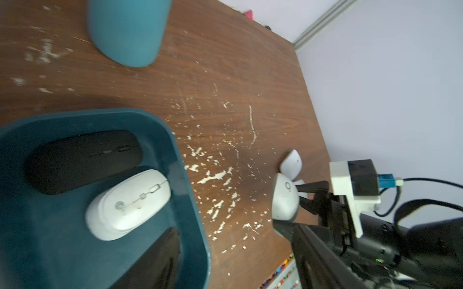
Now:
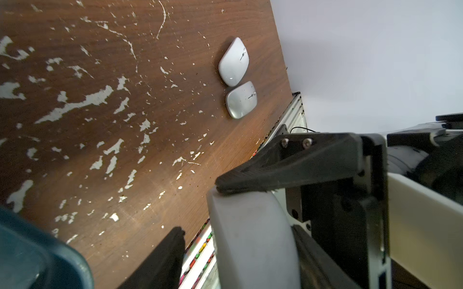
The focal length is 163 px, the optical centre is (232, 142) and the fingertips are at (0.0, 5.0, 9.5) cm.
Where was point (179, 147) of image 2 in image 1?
[248, 216]
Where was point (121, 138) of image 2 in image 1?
[223, 199]
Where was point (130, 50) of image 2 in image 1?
[236, 154]
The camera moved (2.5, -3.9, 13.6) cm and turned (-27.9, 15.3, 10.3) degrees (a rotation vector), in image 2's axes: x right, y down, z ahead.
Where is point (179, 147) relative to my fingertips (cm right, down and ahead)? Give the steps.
Same point in image 1: (248, 216)
Lens distortion: small
With the camera's turn undone = (248, 216) rotated by (27.9, -15.3, -10.3) degrees = (209, 132)
Disparity in x = 209 - 179 = 30 px
Pixels from centre = 209 - 232 = -23 px
Depth = (focal length * move right - pixels from centre * move ahead) / disparity = (163 * 2.5 - (-23) * 13.6) / 30 = (407.5 - (-312.8)) / 30 = 720.3 / 30 = 24.0 cm
Right of the camera = (x - centre x) * depth / focal length = (179 - 232) * 24.0 / 163 = -7.8 cm
Down from the camera = (y - centre y) * depth / focal length = (147 - 142) * 24.0 / 163 = 0.7 cm
Offset = (right, down, depth) - fingertips = (-7.8, 0.7, 24.0) - (0.0, 5.0, 9.5) = (-7.8, -4.3, 14.5) cm
Between the fingers? no
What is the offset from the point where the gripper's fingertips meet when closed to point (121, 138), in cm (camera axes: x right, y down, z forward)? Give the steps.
Same point in image 1: (223, 199)
Lens distortion: small
With the camera's turn undone = (223, 199) rotated by (27.9, -15.3, -10.3) degrees = (182, 123)
Disparity in x = 182 - 121 = 61 px
Pixels from centre = 182 - 232 = -50 px
Depth = (focal length * move right - pixels from centre * move ahead) / disparity = (163 * 2.5 - (-50) * 13.6) / 61 = (407.5 - (-680)) / 61 = 1087.5 / 61 = 17.8 cm
Right of the camera = (x - centre x) * depth / focal length = (121 - 232) * 17.8 / 163 = -12.1 cm
Down from the camera = (y - centre y) * depth / focal length = (138 - 142) * 17.8 / 163 = -0.4 cm
Offset = (right, down, depth) - fingertips = (-12.1, -0.4, 17.8) - (0.0, 5.0, 9.5) = (-12.1, -5.4, 8.3) cm
Between the fingers? no
